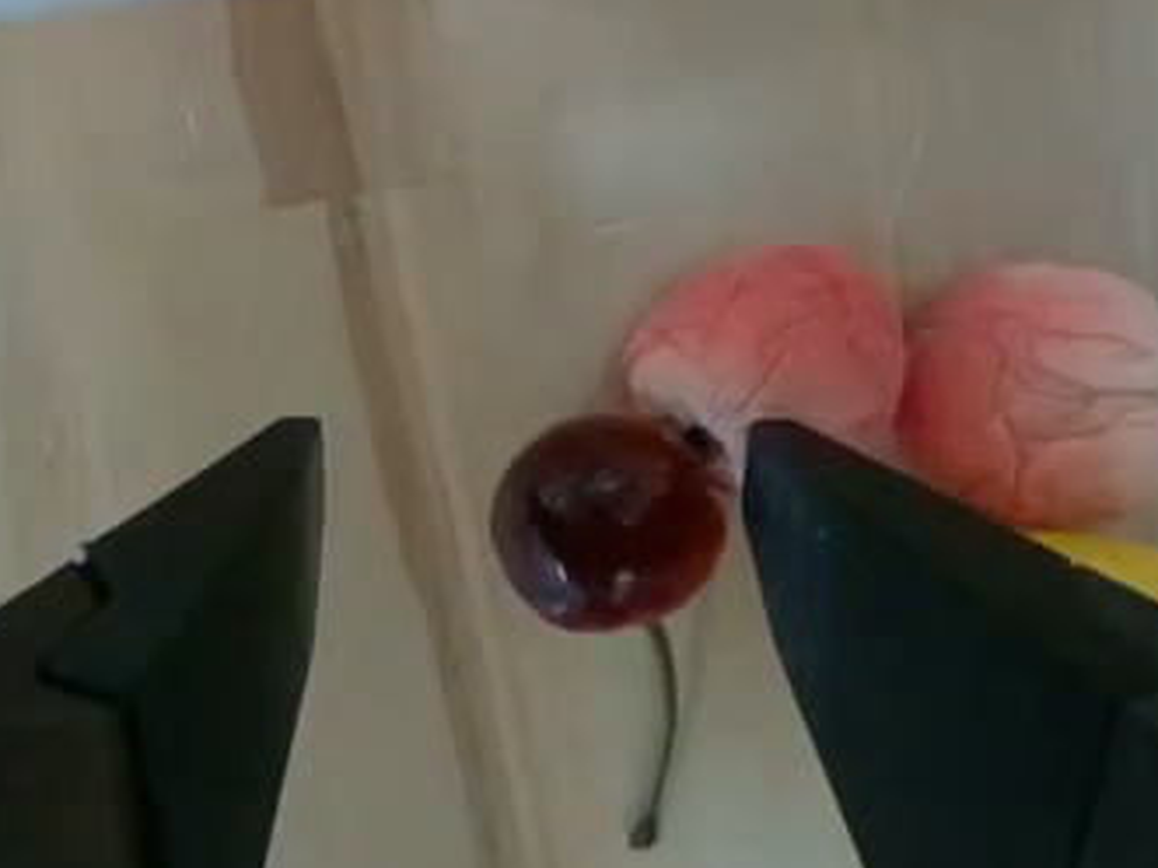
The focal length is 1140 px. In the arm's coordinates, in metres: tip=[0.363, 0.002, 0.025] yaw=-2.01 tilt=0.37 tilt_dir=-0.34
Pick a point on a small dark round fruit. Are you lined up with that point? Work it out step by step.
Small dark round fruit: at (610, 526)
Where the gripper would land: (540, 468)
Offset right in the picture ≈ 0.007 m
Offset up in the picture ≈ -0.006 m
Picture right, in the arm's axes = (cos(yaw), sin(yaw)) = (cos(-2.01), sin(-2.01)) = (-0.425, -0.905)
Picture up, in the arm's axes = (-sin(yaw), cos(yaw)) = (0.905, -0.425)
Move = offset right · picture right + offset up · picture up = 0.007 · (-0.425, -0.905) + (-0.006) · (0.905, -0.425) = (-0.008, -0.004) m
New position = tip + move = (0.363, 0.002) + (-0.008, -0.004) = (0.355, -0.002) m
Length of the move = √((-0.008)² + (-0.004)²) = 0.009 m
Lined up (within 0.02 m)? 0.009 < 0.02, so yes
